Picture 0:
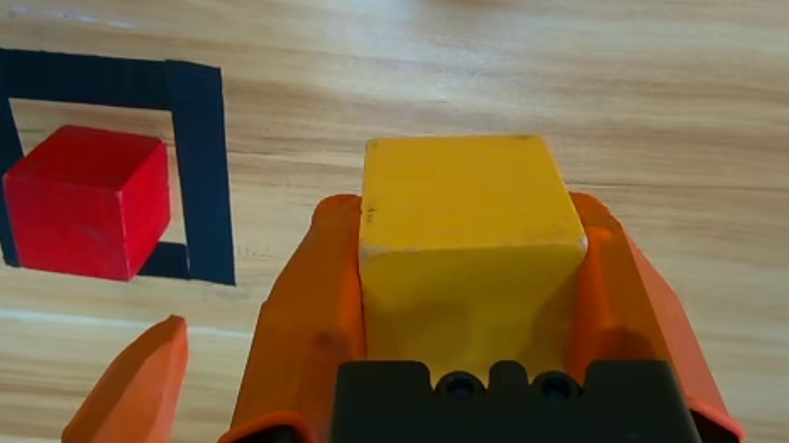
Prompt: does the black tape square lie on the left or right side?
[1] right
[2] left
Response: 2

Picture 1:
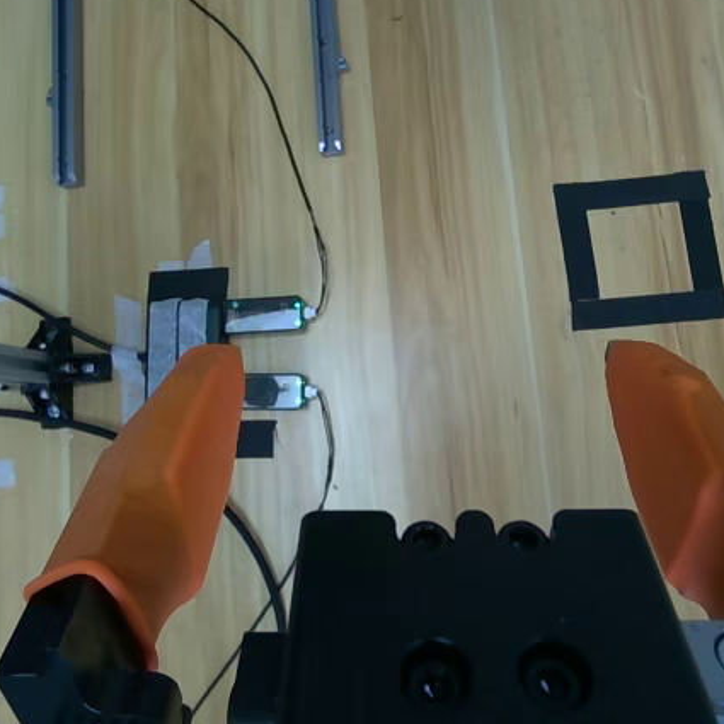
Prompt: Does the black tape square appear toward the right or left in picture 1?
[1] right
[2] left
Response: 1

